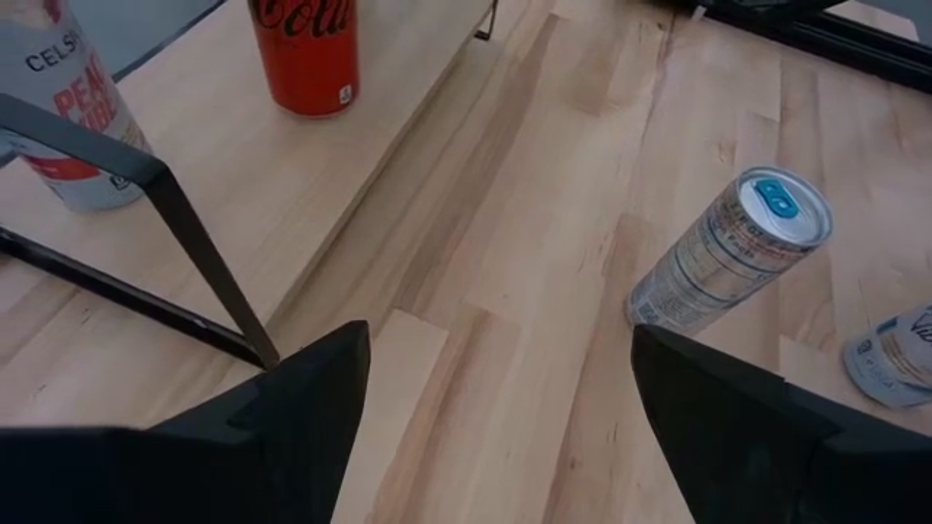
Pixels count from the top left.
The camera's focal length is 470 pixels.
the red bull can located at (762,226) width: 5 cm
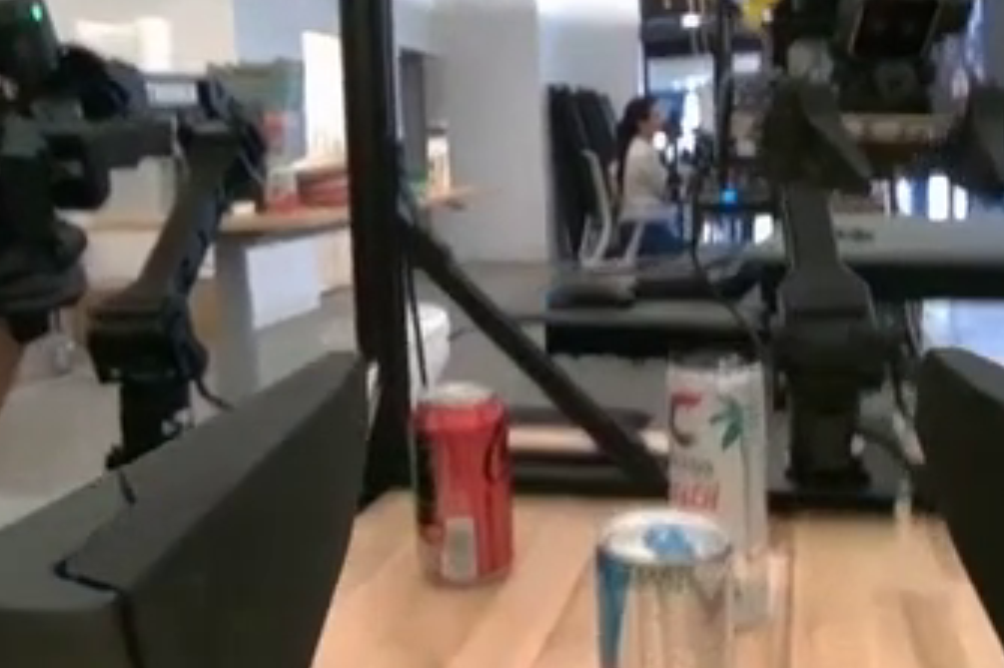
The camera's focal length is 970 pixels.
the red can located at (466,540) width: 6 cm
